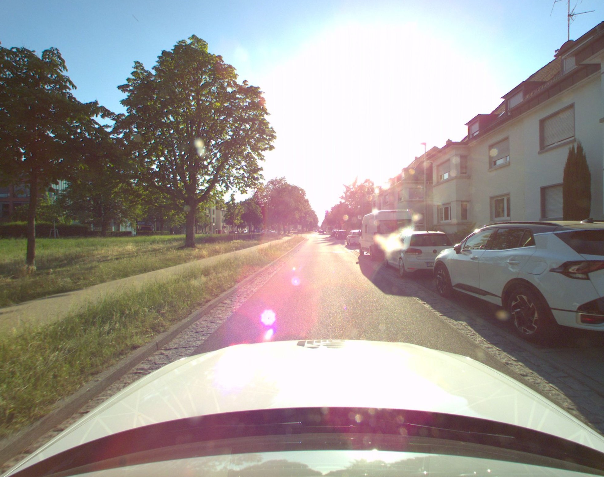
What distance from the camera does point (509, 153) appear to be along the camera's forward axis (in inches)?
605

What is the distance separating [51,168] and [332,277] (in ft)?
28.4

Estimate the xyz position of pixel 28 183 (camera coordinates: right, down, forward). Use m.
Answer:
(-7.34, -1.46, 8.38)

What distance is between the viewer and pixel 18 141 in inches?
296

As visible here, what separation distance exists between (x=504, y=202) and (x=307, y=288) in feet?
49.0

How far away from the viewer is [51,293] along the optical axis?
6728mm

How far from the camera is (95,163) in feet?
28.7

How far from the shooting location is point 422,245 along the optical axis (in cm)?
882

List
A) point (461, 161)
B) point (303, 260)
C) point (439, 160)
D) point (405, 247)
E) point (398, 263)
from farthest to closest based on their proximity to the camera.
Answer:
1. point (439, 160)
2. point (461, 161)
3. point (303, 260)
4. point (398, 263)
5. point (405, 247)

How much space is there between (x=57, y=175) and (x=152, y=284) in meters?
5.35

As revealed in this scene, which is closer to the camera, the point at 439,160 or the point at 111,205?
the point at 439,160

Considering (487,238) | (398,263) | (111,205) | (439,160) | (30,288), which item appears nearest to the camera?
(487,238)

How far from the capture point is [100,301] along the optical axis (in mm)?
5203

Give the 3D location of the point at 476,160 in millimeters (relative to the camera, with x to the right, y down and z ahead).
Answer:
(11307, -5013, 18464)

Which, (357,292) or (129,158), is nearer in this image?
(357,292)

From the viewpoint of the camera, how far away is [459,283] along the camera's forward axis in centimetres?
583

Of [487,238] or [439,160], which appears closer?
[487,238]

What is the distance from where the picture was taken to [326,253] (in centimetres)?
1853

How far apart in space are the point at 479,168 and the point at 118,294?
19983 millimetres

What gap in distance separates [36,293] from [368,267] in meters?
9.81

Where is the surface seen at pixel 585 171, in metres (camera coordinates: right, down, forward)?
(10.21, -2.38, 10.07)

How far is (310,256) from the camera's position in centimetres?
1696

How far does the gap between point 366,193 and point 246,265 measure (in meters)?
57.4
